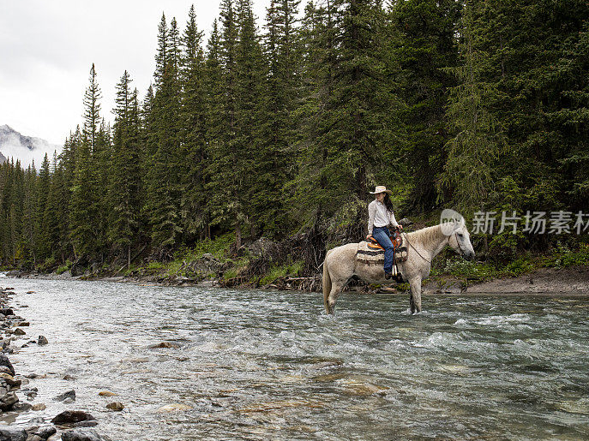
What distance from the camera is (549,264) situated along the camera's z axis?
780 inches

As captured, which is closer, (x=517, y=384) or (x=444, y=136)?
(x=517, y=384)

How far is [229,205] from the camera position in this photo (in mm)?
34998

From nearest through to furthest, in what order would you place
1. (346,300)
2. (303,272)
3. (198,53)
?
1. (346,300)
2. (303,272)
3. (198,53)

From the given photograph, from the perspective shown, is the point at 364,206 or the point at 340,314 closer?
the point at 340,314

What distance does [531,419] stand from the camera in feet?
12.9

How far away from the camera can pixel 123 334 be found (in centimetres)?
961

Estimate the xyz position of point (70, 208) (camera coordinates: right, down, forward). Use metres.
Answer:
(-36.12, -1.94, 63.22)

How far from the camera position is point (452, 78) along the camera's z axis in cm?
2769

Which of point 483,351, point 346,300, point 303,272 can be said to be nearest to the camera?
point 483,351

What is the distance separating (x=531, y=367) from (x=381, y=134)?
16964 millimetres

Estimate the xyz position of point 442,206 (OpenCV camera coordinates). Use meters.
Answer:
(10.03, -0.93, 27.01)

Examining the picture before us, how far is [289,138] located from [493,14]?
16.1 meters

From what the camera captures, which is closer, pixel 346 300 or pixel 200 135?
pixel 346 300

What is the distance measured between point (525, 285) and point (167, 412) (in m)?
18.7

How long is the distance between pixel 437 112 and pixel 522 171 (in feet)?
28.7

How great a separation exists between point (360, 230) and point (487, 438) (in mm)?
18704

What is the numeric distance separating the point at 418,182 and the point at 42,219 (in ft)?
234

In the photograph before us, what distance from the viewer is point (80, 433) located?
3550 mm

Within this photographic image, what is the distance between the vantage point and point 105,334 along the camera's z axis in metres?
9.65

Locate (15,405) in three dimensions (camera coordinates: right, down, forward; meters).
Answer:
(-3.31, 2.19, 4.61)

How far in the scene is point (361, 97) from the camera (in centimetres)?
2218

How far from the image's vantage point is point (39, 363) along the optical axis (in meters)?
6.79
